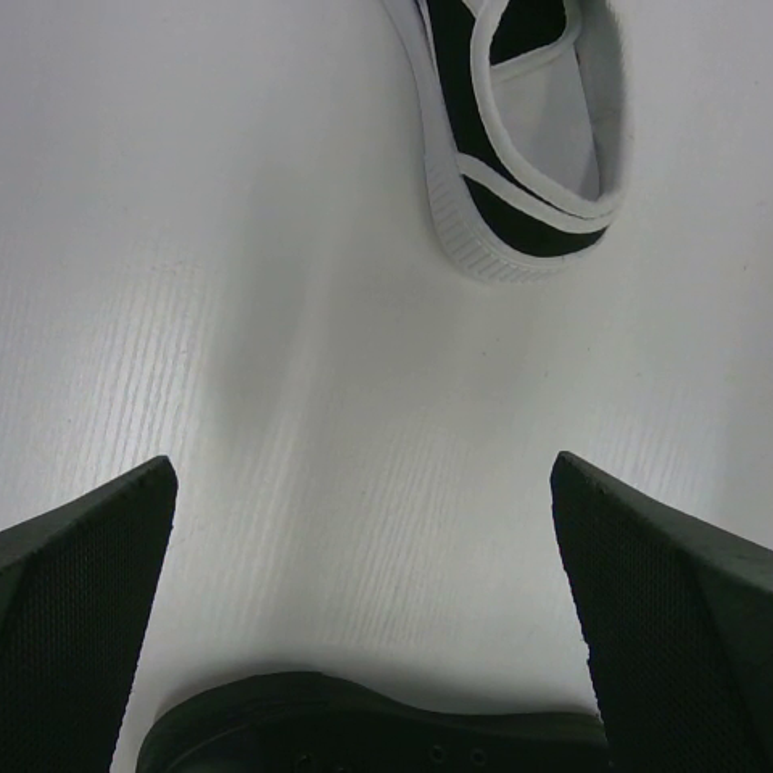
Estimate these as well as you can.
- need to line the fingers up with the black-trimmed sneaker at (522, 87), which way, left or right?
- Right
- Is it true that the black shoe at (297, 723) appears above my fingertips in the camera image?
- No
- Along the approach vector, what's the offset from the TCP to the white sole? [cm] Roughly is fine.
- 14 cm
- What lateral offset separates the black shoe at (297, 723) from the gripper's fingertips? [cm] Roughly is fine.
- Left by 3 cm
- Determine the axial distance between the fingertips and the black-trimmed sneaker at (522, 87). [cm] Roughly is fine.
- 19 cm
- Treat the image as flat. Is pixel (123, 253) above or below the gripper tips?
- Above
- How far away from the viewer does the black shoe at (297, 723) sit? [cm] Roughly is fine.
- 28 cm
